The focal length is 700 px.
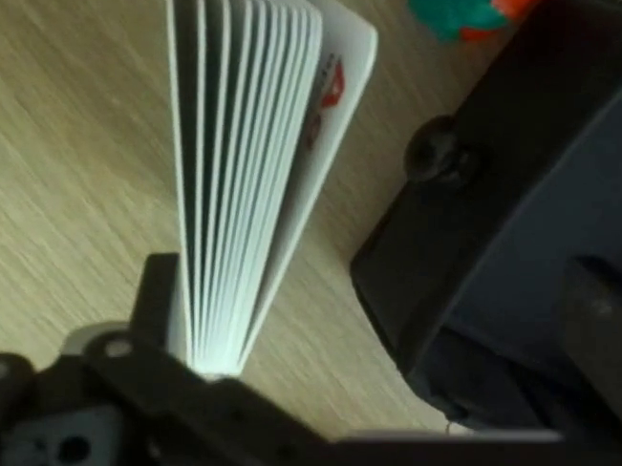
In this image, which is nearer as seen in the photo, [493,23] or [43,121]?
[493,23]

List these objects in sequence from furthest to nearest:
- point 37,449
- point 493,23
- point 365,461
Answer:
point 493,23 > point 37,449 > point 365,461

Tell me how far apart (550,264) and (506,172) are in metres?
0.095

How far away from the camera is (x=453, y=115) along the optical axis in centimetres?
26.4

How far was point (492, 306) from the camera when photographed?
0.303 metres

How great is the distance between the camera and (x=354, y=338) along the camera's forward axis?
1.001 ft

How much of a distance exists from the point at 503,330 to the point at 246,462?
24.2 centimetres

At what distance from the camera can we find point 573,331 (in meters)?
0.163

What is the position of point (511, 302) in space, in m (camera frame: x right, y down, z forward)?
(0.083, 0.029, 0.304)

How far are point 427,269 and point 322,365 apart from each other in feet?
0.317

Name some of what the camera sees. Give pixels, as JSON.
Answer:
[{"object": "book", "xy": [246, 155]}]

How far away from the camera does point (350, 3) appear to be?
240mm

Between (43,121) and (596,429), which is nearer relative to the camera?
(43,121)

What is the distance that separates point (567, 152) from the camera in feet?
0.670

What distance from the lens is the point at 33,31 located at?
226 millimetres

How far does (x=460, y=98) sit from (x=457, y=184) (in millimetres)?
46

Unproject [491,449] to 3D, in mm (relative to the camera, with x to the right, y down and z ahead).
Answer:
(24, 29, 99)

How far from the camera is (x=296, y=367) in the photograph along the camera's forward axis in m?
0.307
